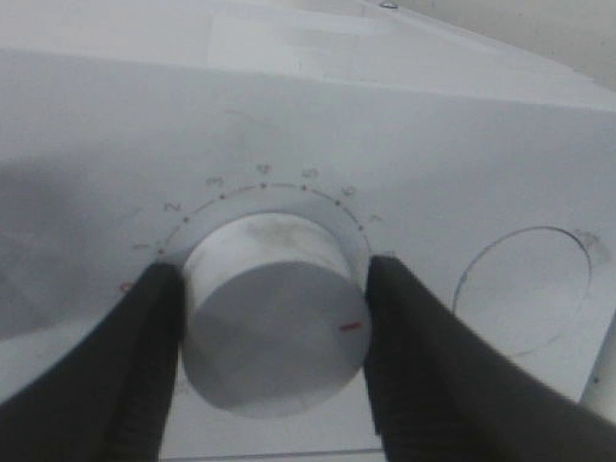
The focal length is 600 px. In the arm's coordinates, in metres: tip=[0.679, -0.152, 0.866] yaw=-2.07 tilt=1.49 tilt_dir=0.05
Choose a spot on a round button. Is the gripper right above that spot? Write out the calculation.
Round button: at (517, 287)
Where the gripper would land: (265, 306)
Gap right in the image ≈ 0.000 m
Gap up in the image ≈ 0.009 m
Image right, in the arm's axes = (cos(yaw), sin(yaw)) = (cos(-2.07), sin(-2.07)) = (-0.479, -0.878)
Image up, in the arm's axes = (-sin(yaw), cos(yaw)) = (0.878, -0.479)
Move = gap right · image right + gap up · image up = 0.000 · (-0.479, -0.878) + 0.009 · (0.878, -0.479) = (0.008, -0.004) m
Target = tip + move = (0.679, -0.152) + (0.008, -0.004) = (0.687, -0.156) m
Length of the move = √(0.008² + (-0.004)²) = 0.009 m
Lined up (within 0.02 m)? 0.009 < 0.02, so yes
